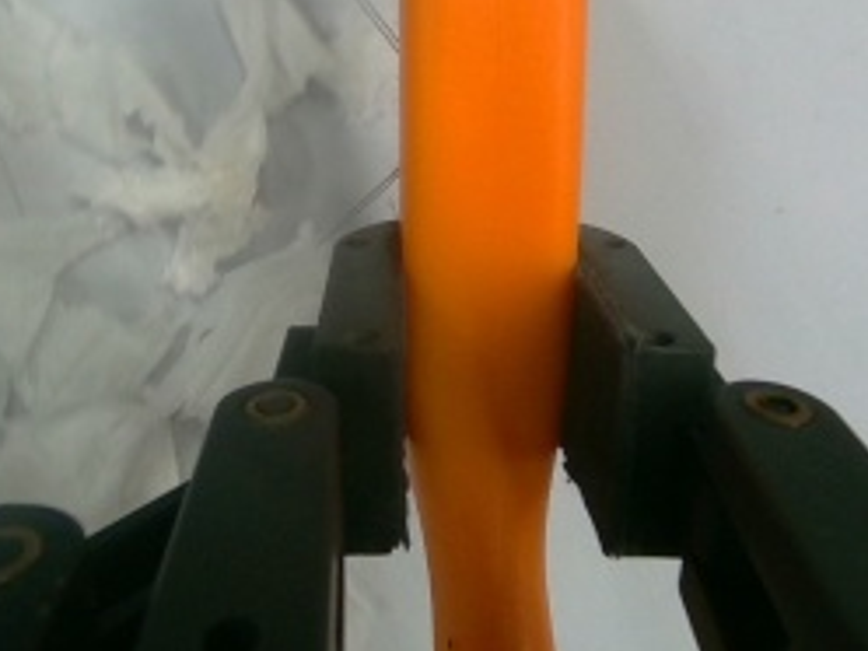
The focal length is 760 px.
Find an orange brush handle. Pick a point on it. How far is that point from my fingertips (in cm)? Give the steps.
Where the fingertips would meet: pixel (472, 288), depth ≈ 11.2 cm
Orange brush handle: pixel (495, 124), depth ≈ 8.8 cm
Ahead = object depth - fingertip depth = 8.8 - 11.2 = -2.4 cm
Right of the fingertips ≈ 0.1 cm
Down from the fingertips ≈ -2.0 cm
Straight-line distance = sqrt(ahead^2 + right^2 + down^2) = sqrt((-2.4)^2 + 0.1^2 + (-2.0)^2) = 3.1 cm
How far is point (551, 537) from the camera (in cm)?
20.0
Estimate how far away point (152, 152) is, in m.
0.197
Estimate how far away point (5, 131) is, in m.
0.191
